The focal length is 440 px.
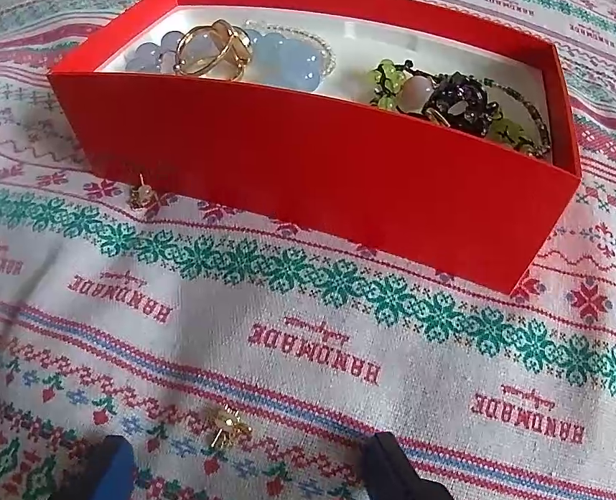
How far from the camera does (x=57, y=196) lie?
0.170m

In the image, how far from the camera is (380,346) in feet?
0.427

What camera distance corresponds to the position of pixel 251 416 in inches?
4.62

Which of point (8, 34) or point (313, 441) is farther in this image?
point (8, 34)

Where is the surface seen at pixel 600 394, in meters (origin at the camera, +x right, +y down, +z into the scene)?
(0.100, 0.042, 0.119)

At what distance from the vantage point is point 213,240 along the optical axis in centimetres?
15.5

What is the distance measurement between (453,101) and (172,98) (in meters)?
0.090

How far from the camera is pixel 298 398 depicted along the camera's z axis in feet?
0.394

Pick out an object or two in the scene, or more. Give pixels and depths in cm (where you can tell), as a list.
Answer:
- red box [320, 182]: 13.9 cm
- blue bead bracelet [291, 62]

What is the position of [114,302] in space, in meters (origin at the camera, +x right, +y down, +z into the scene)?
(-0.066, 0.017, 0.140)

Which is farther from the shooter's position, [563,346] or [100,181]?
[100,181]

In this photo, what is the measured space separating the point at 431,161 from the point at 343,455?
0.273 ft

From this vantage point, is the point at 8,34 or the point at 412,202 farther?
the point at 8,34

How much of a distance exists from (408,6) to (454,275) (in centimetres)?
11.4

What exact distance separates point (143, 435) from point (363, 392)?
6.6 cm

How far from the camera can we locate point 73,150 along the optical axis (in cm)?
19.2

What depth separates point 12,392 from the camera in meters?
0.118

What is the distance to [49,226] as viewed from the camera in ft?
0.525
